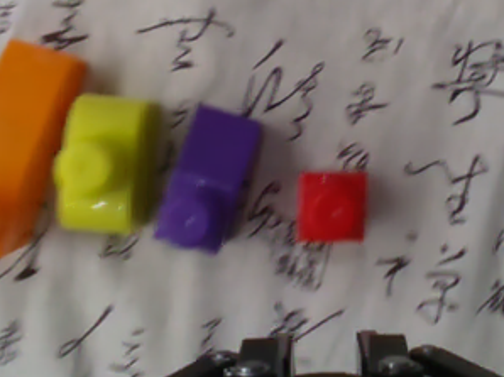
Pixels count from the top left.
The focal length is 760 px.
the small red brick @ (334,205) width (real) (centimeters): 3.0
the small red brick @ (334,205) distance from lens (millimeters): 328
